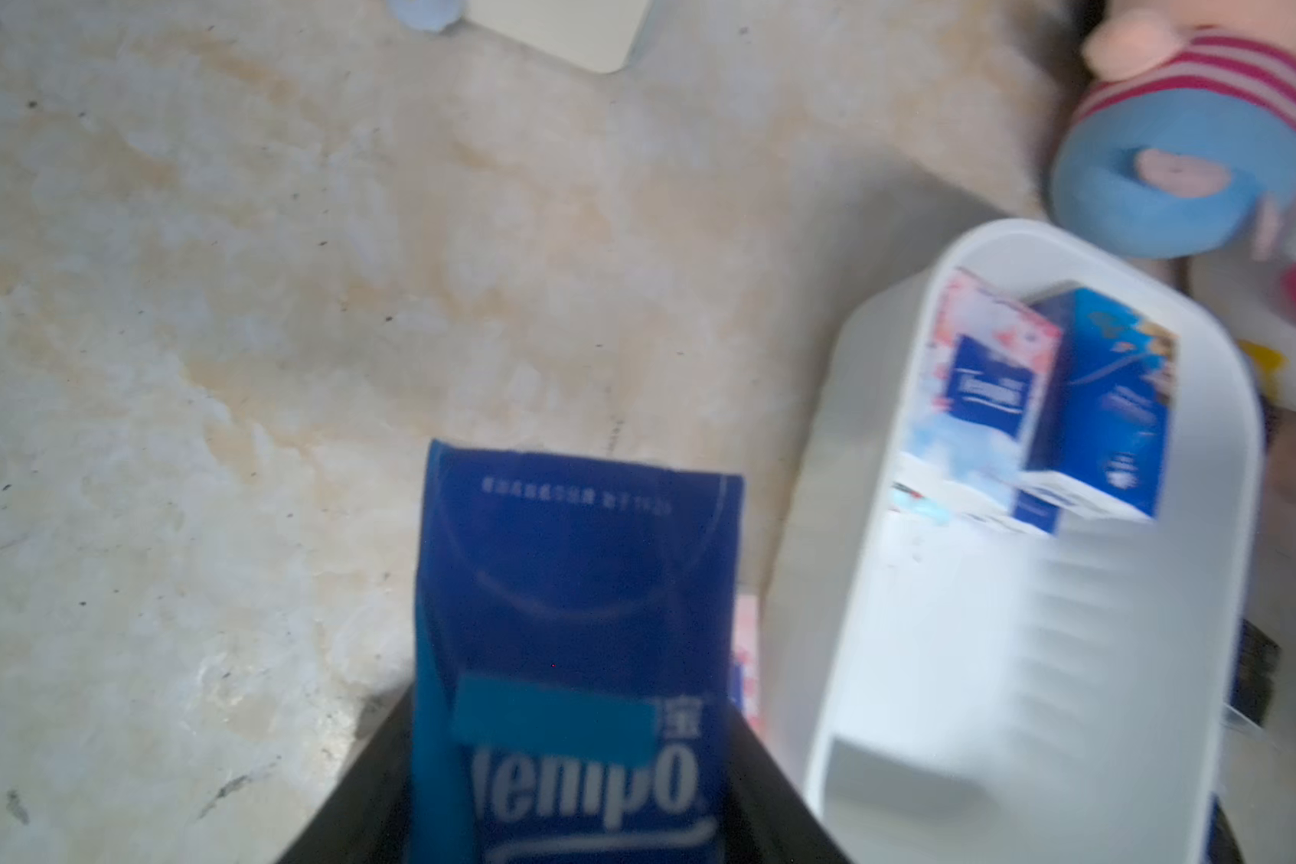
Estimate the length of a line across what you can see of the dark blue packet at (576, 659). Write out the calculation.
True span ≈ 4.1 cm
Edge pixels: (415, 652), (731, 667)
Span in pixels = √((731 − 415)² + (667 − 652)²) = 316 px
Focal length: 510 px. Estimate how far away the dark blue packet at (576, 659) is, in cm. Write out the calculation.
Distance = focal length × true span / span in pixels = 510 × 4.1 / 316 = 6.6 cm
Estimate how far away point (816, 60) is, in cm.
25.7
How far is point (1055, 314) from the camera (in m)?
0.21
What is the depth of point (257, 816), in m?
0.19
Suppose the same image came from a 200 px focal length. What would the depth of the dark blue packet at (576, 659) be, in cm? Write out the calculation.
Distance = focal length × true span / span in pixels = 200 × 4.1 / 316 = 2.6 cm
